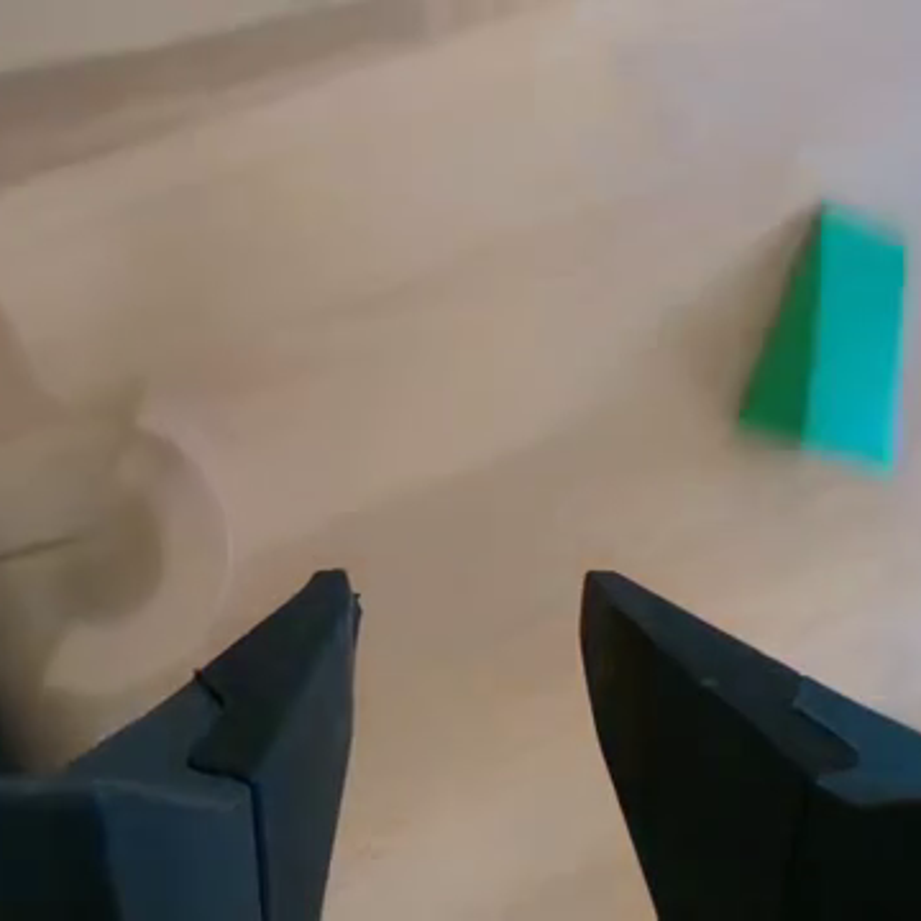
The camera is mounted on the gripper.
Question: Which one, the tan arch block seen at (78, 523) or the green wedge, is not the leftmost of the two?
A. the tan arch block
B. the green wedge
Answer: B

Question: After turning the picture upside down, would the green wedge end up nearer the top edge than the tan arch block seen at (78, 523)?
A. yes
B. no
Answer: B

Question: Which side edge of the frame is the green wedge closest to: right or left?
A. left
B. right
Answer: B

